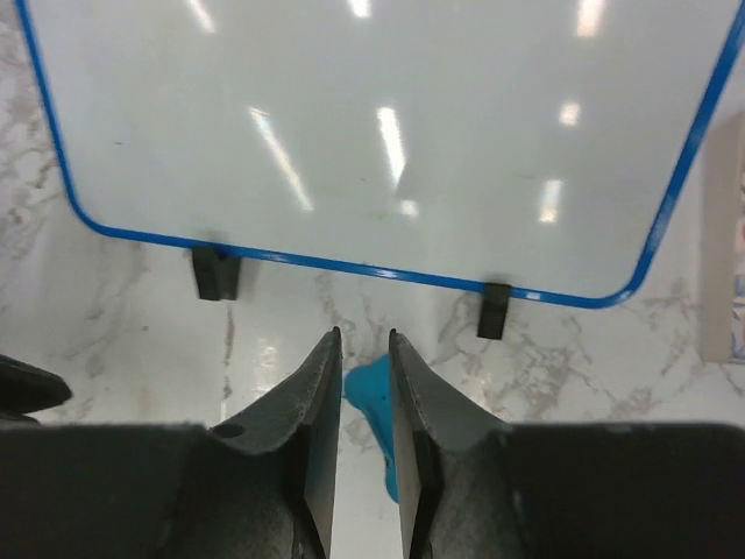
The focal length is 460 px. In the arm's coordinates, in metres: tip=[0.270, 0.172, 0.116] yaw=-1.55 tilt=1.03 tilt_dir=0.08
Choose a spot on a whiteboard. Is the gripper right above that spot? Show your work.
Whiteboard: at (438, 142)
Spot straight below the gripper: (387, 348)
Offset right in the picture ≈ 0.030 m
Offset up in the picture ≈ 0.094 m
Picture right, in the arm's axes = (cos(yaw), sin(yaw)) = (cos(-1.55), sin(-1.55)) = (0.021, -1.000)
Picture up, in the arm's axes = (-sin(yaw), cos(yaw)) = (1.000, 0.021)
Move = offset right × picture right + offset up × picture up = 0.030 × (0.021, -1.000) + 0.094 × (1.000, 0.021) = (0.095, -0.028) m
Goal = tip + move = (0.270, 0.172) + (0.095, -0.028) = (0.365, 0.144) m
Distance to move = √(0.095² + (-0.028)²) = 0.099 m
Lined up (within 0.02 m)? 0.099 ≥ 0.02, so no
